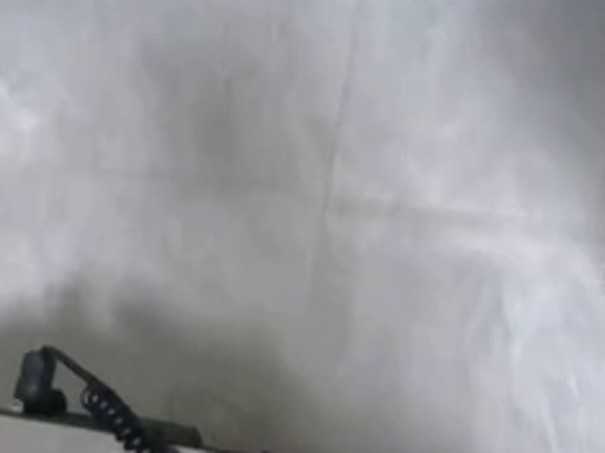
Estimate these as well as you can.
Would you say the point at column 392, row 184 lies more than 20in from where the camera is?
Yes.
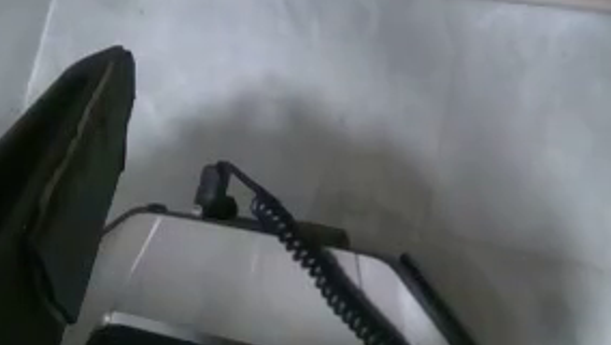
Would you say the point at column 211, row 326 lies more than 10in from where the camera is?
Yes.
